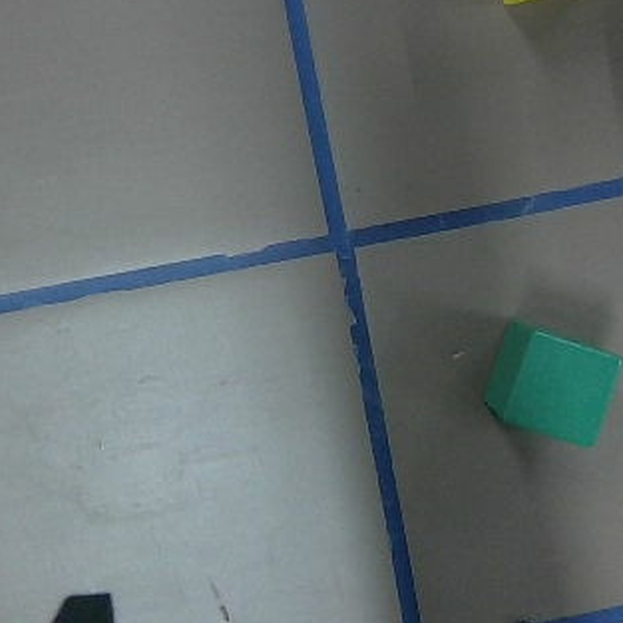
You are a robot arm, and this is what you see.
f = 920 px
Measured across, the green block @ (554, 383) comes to 5.9 cm.
